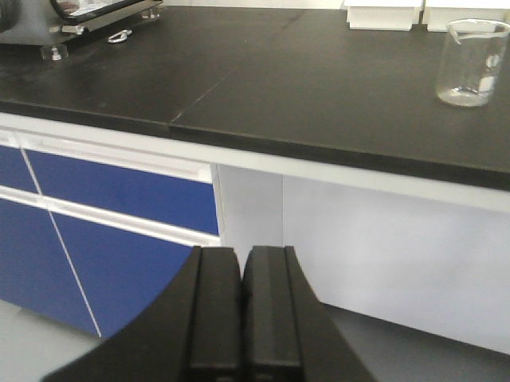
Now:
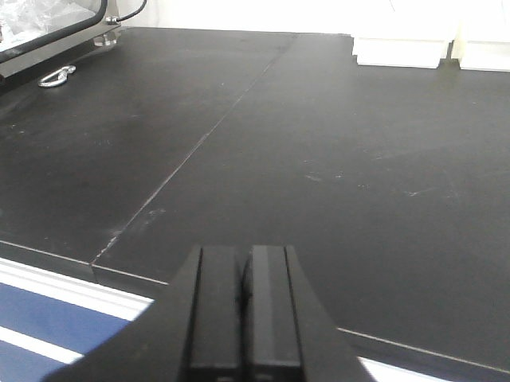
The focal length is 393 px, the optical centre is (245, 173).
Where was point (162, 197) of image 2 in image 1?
[206, 97]
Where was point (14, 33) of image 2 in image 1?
[88, 3]
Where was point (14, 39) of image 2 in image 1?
[88, 7]
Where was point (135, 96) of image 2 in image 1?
[179, 48]
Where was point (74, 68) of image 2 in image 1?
[131, 31]
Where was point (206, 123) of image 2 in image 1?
[233, 62]
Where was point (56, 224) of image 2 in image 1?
[141, 109]
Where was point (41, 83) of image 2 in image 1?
[109, 40]
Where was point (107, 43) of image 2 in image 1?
[152, 16]
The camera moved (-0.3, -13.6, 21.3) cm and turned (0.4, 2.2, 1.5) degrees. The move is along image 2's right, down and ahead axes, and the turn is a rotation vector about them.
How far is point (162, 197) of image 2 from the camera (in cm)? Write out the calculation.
Match in image 1: (206, 97)
Lens distortion: small
Corrected for the turn = (206, 97) rotated by (-0.4, -2.2, -1.5) degrees = (189, 101)
Parallax in y = 101 - 197 = -96 px
Pixels from centre = 101 - 173 = -72 px
Depth = (focal length · move down - pixels from centre · move ahead) / parallax = (393 · (-13.6) - (-72) · 21.3) / (-96) = (-5344.8 - (-1533.6)) / (-96) = -3811.2 / (-96) = 39.7 cm
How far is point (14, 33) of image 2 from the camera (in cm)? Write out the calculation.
Match in image 1: (88, 3)
Lens distortion: small
Corrected for the turn = (88, 3) rotated by (-0.4, -2.2, -1.5) degrees = (66, 8)
Parallax in x = 66 - 14 = 52 px
Pixels from centre = 66 - 245 = -179 px
Depth = (focal length · move right - pixels from centre · move ahead) / parallax = (393 · (-0.3) - (-179) · 21.3) / 52 = (-117.9 - (-3812.7)) / 52 = 3694.8 / 52 = 71.1 cm
